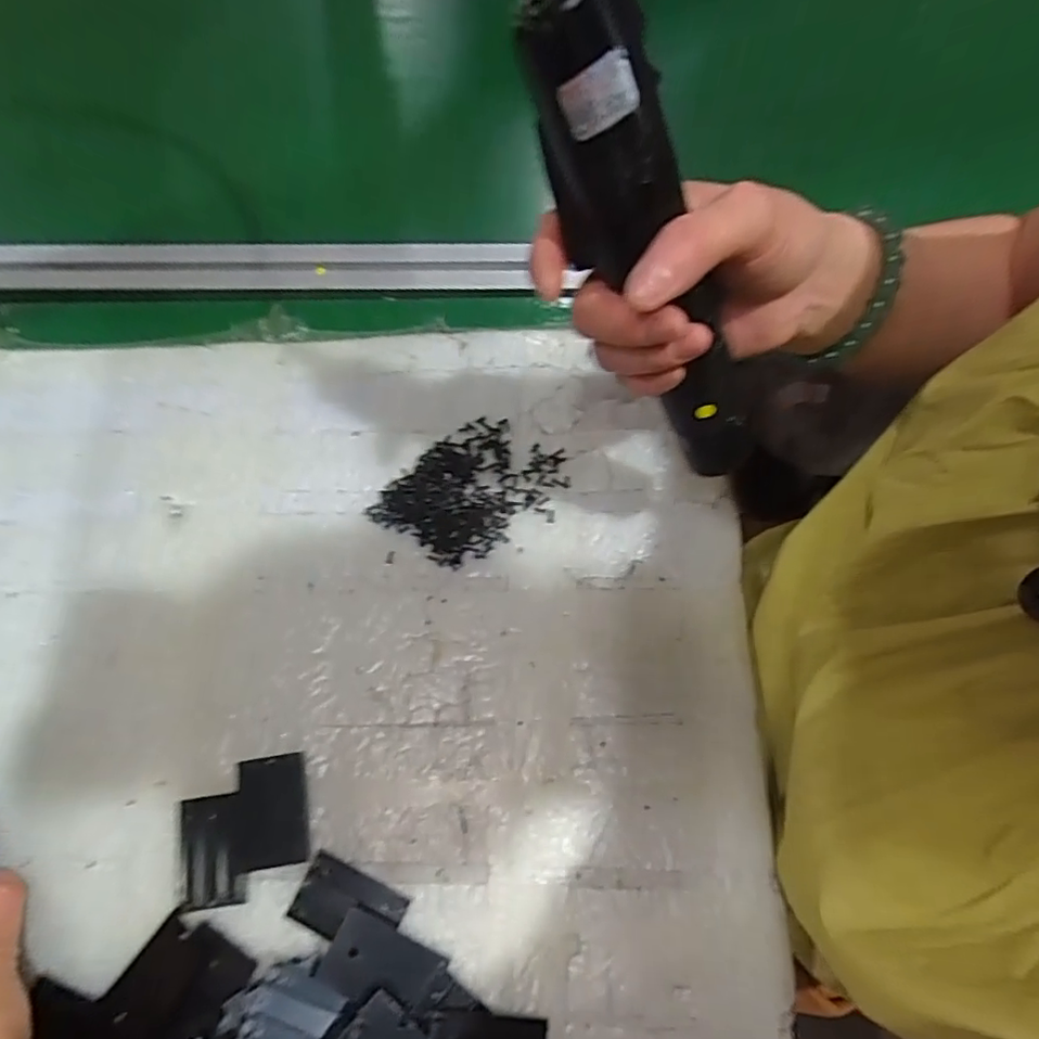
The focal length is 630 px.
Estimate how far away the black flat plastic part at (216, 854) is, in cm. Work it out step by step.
Edges: (200, 798), (215, 909)
Physical span ~ 5.9 cm
Span in the image = sqrt((215 - 200)**2 + (909 - 798)**2) = 112 px
Distance = focal length * physical span / span in the image = 630 * 5.9 / 112 = 33.2 cm
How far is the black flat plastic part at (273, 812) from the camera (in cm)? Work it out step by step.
Edges: (269, 756), (277, 869)
Physical span ~ 5.9 cm
Span in the image = sqrt((277 - 269)**2 + (869 - 756)**2) = 113 px
Distance = focal length * physical span / span in the image = 630 * 5.9 / 113 = 32.9 cm
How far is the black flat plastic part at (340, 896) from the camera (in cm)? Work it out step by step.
Edges: (305, 872), (400, 925)
Physical span ~ 5.5 cm
Span in the image = sqrt((400 - 305)**2 + (925 - 872)**2) = 109 px
Distance = focal length * physical span / span in the image = 630 * 5.5 / 109 = 31.8 cm
